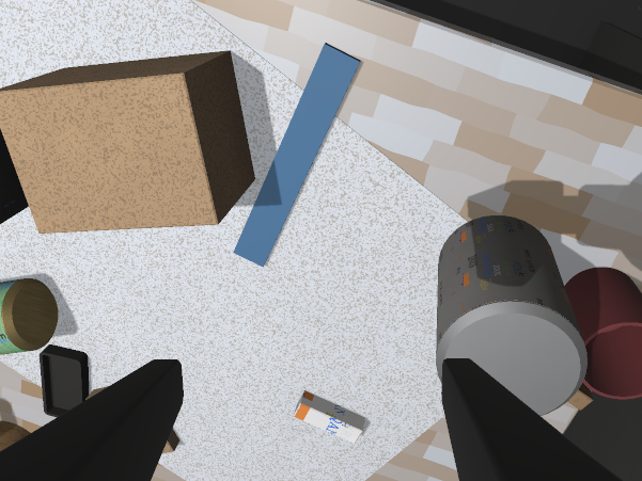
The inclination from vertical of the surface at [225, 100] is 0 degrees.
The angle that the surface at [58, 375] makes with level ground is 0 degrees.
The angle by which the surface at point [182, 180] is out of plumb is 90 degrees.
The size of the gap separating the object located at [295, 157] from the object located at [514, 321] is 100 millimeters.
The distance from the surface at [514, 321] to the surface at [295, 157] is 172 millimeters.
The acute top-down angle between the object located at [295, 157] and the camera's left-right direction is 66 degrees.
